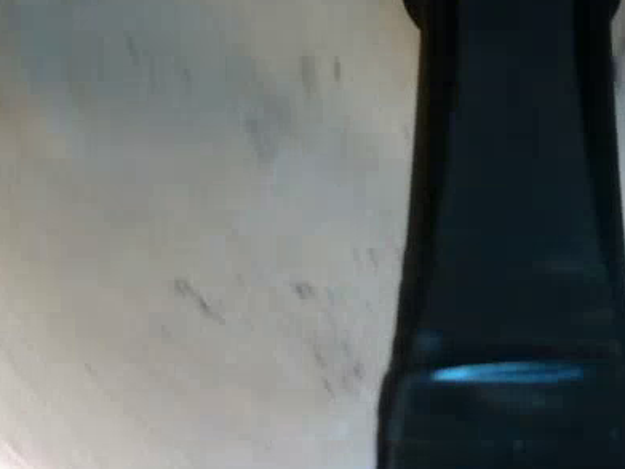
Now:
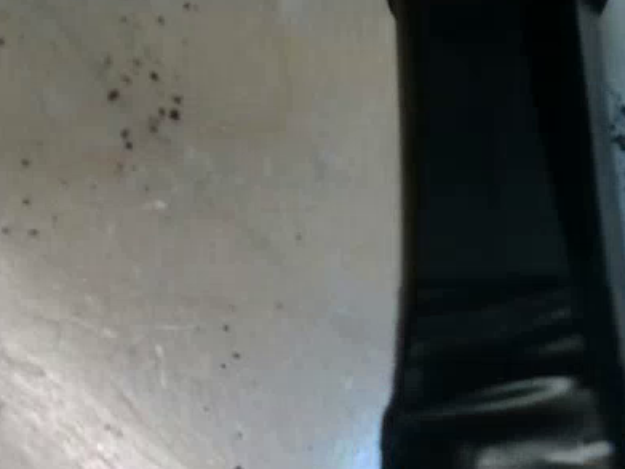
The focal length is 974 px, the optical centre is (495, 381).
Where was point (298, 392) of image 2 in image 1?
out of view
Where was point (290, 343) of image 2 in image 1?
out of view
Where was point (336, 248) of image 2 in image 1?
hidden
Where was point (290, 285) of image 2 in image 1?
out of view
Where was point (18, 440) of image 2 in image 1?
out of view
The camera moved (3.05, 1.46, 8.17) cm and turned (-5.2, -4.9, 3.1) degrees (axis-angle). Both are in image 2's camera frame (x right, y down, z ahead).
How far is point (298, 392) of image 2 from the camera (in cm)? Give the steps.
In image 1: out of view, so can't triangulate
Depth by eye ≈ 13.1 cm
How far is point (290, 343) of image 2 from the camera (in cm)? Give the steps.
In image 1: out of view, so can't triangulate
Depth by eye ≈ 13.2 cm
